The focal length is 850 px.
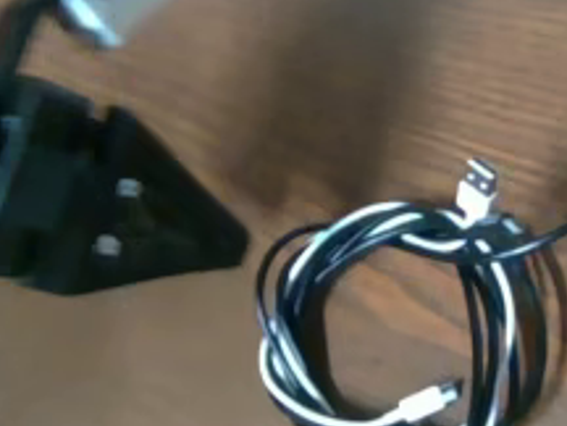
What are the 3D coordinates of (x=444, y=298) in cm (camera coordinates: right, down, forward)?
(7.1, 3.7, 36.2)

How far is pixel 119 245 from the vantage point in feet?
1.03

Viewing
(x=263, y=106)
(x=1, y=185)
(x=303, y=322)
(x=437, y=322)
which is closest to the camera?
(x=1, y=185)

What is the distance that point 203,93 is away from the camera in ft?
1.61

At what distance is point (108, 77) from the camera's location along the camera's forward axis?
539 millimetres

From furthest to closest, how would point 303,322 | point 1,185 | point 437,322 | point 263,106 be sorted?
point 263,106 → point 303,322 → point 437,322 → point 1,185

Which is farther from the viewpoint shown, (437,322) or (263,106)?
(263,106)

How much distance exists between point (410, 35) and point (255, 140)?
9.7 centimetres

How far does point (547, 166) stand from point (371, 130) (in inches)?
3.70

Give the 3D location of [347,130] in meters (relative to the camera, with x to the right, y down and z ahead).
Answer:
(0.034, -0.041, 0.427)

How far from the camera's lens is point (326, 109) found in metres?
0.44

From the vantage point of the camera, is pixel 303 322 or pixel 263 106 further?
pixel 263 106

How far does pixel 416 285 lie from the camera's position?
0.37 meters

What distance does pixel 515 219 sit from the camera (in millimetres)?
351

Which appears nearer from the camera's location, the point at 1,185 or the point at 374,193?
the point at 1,185

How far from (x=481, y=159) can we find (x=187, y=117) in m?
0.18

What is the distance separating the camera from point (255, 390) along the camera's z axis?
0.40 m

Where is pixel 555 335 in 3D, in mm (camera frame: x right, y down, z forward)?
(110, 49, 330)

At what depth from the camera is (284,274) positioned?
0.39m

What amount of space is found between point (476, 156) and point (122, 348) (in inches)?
8.06

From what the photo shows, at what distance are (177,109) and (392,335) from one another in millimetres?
199

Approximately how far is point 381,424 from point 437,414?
0.97 inches

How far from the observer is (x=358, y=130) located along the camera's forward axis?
1.388ft
